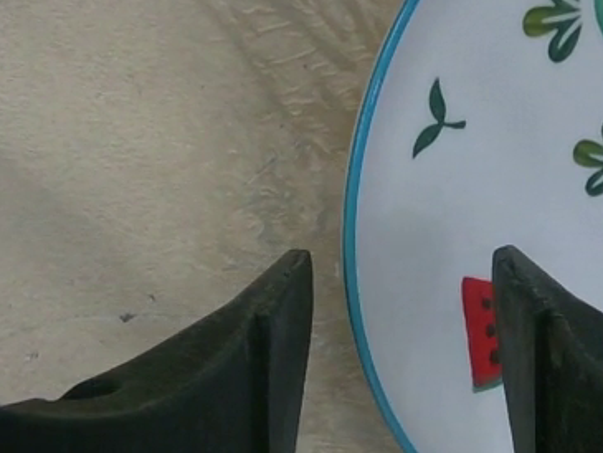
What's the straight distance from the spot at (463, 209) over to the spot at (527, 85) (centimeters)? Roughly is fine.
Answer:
3 centimeters
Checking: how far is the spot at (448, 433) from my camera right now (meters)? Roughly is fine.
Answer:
0.17 meters
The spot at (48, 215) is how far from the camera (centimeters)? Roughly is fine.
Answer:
17 centimeters
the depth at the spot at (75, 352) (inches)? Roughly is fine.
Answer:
7 inches
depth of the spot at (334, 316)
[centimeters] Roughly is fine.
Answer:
19 centimeters
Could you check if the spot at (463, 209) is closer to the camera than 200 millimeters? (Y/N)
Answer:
Y
